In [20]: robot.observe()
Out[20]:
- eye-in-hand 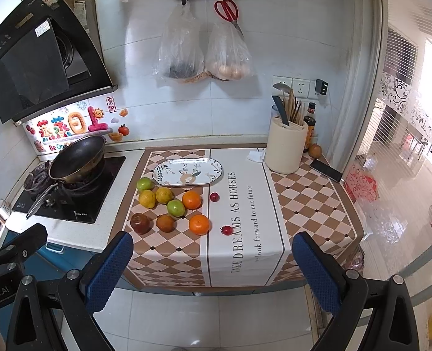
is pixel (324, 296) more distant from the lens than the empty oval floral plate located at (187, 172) No.
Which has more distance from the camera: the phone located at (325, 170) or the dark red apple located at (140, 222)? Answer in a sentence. Comparing the dark red apple located at (140, 222) with the phone located at (325, 170), the object at greater depth is the phone.
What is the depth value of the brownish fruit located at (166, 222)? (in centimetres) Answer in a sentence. The depth of the brownish fruit located at (166, 222) is 54.9 centimeters.
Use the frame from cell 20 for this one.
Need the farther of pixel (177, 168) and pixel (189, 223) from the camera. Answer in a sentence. Between pixel (177, 168) and pixel (189, 223), the greater distance from the camera belongs to pixel (177, 168).
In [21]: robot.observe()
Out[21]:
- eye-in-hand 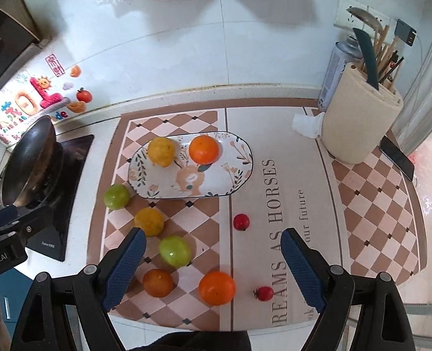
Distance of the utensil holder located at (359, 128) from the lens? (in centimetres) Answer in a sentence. The distance between the lens and the utensil holder located at (359, 128) is 30.0 centimeters.
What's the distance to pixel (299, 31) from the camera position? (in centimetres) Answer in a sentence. In camera coordinates, pixel (299, 31) has a depth of 32.1 centimeters.
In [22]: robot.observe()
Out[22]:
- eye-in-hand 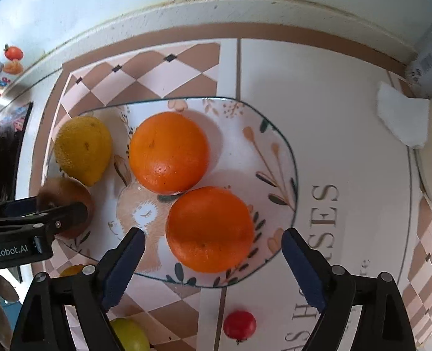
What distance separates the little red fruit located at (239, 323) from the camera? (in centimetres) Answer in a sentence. The distance between the lens and the little red fruit located at (239, 323) is 13.3 centimeters.
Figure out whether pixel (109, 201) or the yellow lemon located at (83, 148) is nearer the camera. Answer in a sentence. Of the yellow lemon located at (83, 148) and pixel (109, 201), the shallower in depth is the yellow lemon located at (83, 148).
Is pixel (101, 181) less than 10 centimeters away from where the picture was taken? No.
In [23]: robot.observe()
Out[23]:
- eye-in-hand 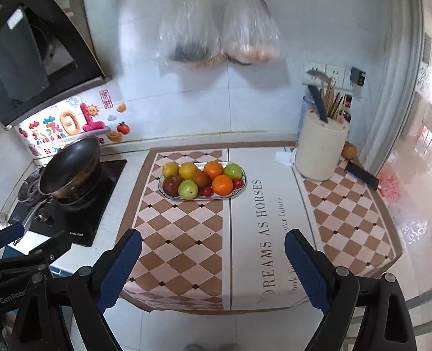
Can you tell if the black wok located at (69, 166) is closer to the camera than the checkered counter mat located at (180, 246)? No.
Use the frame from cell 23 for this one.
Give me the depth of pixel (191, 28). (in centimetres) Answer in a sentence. The distance between the lens and pixel (191, 28) is 37.8 centimeters.
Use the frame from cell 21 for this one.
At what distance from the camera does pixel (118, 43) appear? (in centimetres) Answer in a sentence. The z-distance from the camera to pixel (118, 43) is 33.5 centimeters.
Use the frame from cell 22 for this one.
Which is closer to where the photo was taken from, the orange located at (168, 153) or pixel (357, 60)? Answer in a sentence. Between the orange located at (168, 153) and pixel (357, 60), the one that comes first in depth is the orange located at (168, 153).
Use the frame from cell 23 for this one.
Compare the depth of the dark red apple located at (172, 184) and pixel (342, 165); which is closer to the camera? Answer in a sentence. Of the dark red apple located at (172, 184) and pixel (342, 165), the shallower in depth is the dark red apple located at (172, 184).
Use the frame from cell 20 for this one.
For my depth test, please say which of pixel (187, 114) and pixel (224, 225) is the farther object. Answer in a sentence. Seen from the camera, of pixel (187, 114) and pixel (224, 225) the further one is pixel (187, 114).
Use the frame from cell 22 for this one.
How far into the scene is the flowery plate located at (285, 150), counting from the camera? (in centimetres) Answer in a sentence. The z-distance from the camera to the flowery plate located at (285, 150) is 14.1 centimeters.
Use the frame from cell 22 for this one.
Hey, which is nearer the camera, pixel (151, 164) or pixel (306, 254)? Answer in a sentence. Of pixel (151, 164) and pixel (306, 254), the lower depth value goes to pixel (306, 254).
